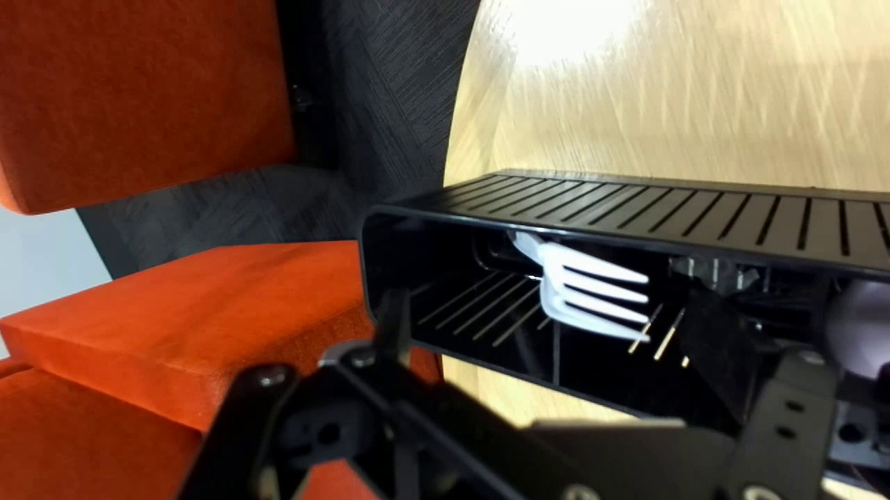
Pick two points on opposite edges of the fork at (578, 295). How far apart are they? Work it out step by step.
Real size ≈ 2.3 cm
Opposite edges: (568, 324), (593, 256)
Apparent size = √((593 - 568)² + (324 - 256)²) = 72 px
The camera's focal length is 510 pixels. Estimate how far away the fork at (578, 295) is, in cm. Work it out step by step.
Distance = focal length × real size / apparent size = 510 × 2.3 / 72 = 16.3 cm
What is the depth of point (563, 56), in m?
0.25
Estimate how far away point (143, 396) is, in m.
0.59
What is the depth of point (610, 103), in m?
0.25
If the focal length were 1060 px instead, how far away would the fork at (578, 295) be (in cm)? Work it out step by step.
Distance = focal length × real size / apparent size = 1060 × 2.3 / 72 = 33.9 cm
